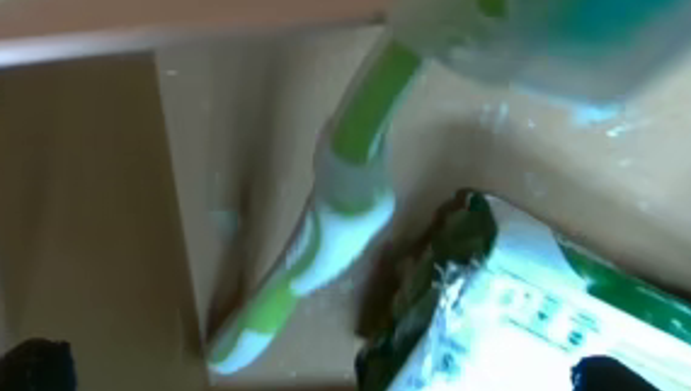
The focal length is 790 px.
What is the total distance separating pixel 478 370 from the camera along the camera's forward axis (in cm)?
17.5

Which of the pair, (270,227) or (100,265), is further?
(270,227)

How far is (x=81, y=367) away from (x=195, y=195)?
7.5 centimetres

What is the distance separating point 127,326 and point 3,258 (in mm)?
53

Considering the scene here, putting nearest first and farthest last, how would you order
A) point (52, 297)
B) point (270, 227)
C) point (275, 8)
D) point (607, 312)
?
point (275, 8), point (52, 297), point (607, 312), point (270, 227)

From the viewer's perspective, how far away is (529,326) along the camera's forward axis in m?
0.171

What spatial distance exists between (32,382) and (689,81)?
0.154 metres

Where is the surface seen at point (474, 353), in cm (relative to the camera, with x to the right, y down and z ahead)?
(2.7, 3.3, 17.3)

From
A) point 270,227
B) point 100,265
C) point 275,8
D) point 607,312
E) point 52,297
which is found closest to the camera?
point 275,8

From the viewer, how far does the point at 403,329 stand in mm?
180

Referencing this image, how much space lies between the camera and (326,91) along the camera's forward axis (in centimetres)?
18.3

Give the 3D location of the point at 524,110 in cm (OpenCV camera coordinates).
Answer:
(4.1, -2.0, 18.3)

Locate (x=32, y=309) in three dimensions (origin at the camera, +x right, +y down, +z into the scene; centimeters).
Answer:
(-4.3, 1.5, 10.8)

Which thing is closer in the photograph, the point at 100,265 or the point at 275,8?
the point at 275,8

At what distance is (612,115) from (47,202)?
128 millimetres

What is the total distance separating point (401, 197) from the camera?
0.192 meters

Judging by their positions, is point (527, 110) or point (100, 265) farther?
point (527, 110)

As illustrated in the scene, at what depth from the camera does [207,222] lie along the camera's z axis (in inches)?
7.74

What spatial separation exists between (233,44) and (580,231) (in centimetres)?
9.5

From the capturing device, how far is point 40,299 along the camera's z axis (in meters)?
0.110

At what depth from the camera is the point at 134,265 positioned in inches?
6.09

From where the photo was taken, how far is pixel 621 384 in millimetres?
86

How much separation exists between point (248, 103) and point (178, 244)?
3.8cm
